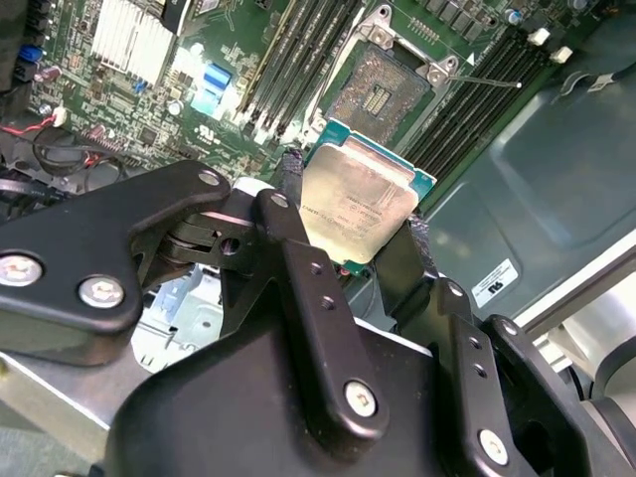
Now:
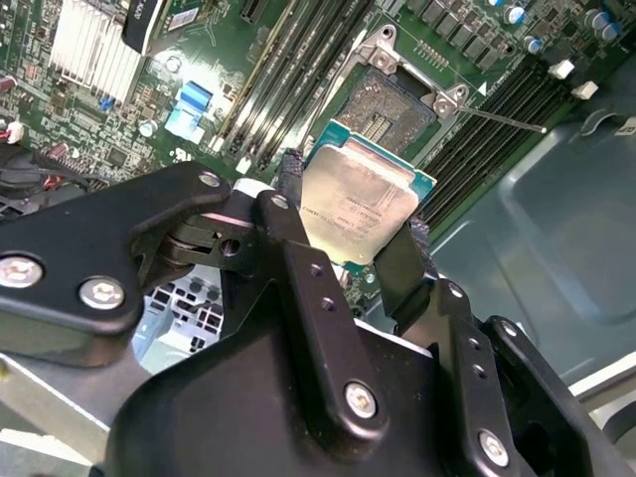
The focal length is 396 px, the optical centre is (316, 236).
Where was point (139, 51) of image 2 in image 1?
[175, 32]
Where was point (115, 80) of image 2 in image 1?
[147, 65]
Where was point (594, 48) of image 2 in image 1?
[568, 17]
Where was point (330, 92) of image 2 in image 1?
[334, 68]
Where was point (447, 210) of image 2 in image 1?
[445, 173]
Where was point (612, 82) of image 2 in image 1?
[587, 48]
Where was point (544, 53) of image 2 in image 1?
[522, 23]
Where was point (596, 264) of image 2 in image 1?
[571, 201]
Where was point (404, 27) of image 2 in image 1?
[398, 6]
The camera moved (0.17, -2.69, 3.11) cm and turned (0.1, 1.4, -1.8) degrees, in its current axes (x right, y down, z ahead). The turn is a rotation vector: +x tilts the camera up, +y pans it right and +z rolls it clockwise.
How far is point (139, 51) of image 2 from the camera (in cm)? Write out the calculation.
Match in image 1: (175, 32)
Lens distortion: small
Without the rotation = (175, 32) rotated by (-0.1, -1.4, 1.8) degrees = (171, 27)
Disparity in x = 171 - 139 = 32 px
Pixels from centre = 171 - 316 = -145 px
Depth = (focal length * move right - pixels from centre * move ahead) / disparity = (396 * 0.17 - (-145) * 3.11) / 32 = (67.32 - (-450.95)) / 32 = 518.27 / 32 = 16.2 cm
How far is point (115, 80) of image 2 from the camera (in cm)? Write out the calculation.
Match in image 1: (147, 65)
Lens distortion: small
Without the rotation = (147, 65) rotated by (-0.1, -1.4, 1.8) degrees = (141, 59)
Disparity in x = 141 - 115 = 26 px
Pixels from centre = 141 - 316 = -175 px
Depth = (focal length * move right - pixels from centre * move ahead) / disparity = (396 * 0.17 - (-175) * 3.11) / 26 = (67.32 - (-544.25)) / 26 = 611.57 / 26 = 23.5 cm
